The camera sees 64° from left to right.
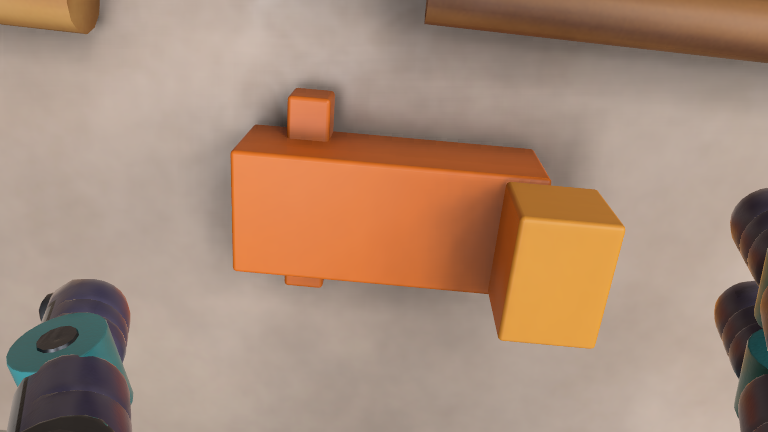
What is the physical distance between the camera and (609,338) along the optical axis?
34.9 cm

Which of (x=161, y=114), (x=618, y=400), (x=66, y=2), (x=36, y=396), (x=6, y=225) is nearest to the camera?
(x=36, y=396)

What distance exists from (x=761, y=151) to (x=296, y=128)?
0.226m

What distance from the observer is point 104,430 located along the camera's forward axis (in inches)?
3.15

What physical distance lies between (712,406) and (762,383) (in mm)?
317

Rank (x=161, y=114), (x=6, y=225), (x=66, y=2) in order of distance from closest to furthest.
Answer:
(x=66, y=2) → (x=161, y=114) → (x=6, y=225)

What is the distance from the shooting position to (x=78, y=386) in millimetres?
90

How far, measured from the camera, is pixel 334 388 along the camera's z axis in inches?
14.63

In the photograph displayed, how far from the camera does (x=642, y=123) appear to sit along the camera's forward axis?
0.981 feet

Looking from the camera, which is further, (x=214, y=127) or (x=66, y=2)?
(x=214, y=127)

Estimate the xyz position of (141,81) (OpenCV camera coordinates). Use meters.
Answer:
(-0.118, -0.066, 0.301)

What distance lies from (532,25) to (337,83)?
0.096 m

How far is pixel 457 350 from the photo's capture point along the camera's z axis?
0.357 meters

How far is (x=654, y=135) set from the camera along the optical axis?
0.988 ft

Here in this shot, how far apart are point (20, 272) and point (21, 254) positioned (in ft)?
0.039

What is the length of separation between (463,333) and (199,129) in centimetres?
18.2

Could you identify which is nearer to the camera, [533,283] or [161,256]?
[533,283]

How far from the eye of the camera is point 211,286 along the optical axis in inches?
13.64

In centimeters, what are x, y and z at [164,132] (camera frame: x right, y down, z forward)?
(-11.1, -4.2, 31.1)

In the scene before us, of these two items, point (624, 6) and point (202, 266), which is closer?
point (624, 6)

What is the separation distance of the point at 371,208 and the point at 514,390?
0.164 metres

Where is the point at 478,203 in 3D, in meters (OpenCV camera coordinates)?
(0.041, -0.005, 0.271)

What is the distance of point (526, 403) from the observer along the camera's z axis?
37.0 cm
